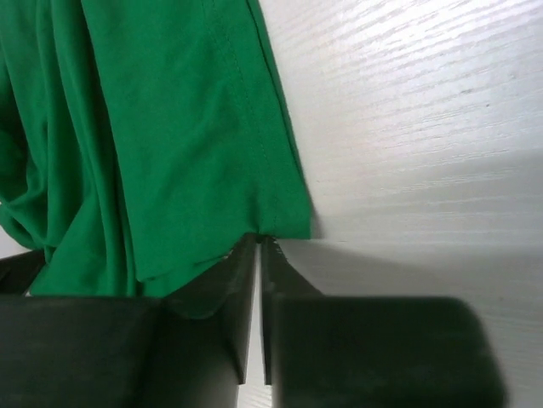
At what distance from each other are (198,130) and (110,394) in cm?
14.7

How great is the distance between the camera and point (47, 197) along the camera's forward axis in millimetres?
282

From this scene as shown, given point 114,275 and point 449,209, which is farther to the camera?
point 114,275

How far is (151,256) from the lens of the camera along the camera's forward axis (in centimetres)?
20.4

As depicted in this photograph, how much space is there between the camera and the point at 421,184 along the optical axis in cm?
11.6

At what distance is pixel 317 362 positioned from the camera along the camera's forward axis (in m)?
0.031

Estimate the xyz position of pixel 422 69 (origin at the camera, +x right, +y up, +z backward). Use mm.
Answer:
(49, 44, -108)

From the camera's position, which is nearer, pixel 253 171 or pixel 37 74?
pixel 253 171

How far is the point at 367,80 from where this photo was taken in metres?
0.119

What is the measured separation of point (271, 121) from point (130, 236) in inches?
5.21

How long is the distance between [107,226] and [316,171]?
6.15 inches

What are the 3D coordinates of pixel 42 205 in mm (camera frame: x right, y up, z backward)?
(-200, -1, -287)

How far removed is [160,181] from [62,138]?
11.0cm

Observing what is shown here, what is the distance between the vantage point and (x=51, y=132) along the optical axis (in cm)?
23.8

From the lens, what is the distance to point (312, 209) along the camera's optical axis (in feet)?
0.480

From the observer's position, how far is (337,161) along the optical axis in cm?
13.4

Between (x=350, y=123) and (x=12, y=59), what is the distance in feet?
0.896

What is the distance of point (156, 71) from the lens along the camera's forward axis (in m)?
0.174

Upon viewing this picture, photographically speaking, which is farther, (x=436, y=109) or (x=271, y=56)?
(x=271, y=56)

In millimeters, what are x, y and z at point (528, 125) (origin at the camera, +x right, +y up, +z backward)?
(74, 23, -95)

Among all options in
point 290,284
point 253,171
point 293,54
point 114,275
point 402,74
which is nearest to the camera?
point 290,284

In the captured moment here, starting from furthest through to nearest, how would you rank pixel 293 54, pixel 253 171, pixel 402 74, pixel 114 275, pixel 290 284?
1. pixel 114 275
2. pixel 253 171
3. pixel 293 54
4. pixel 402 74
5. pixel 290 284

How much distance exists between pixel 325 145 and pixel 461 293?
74mm
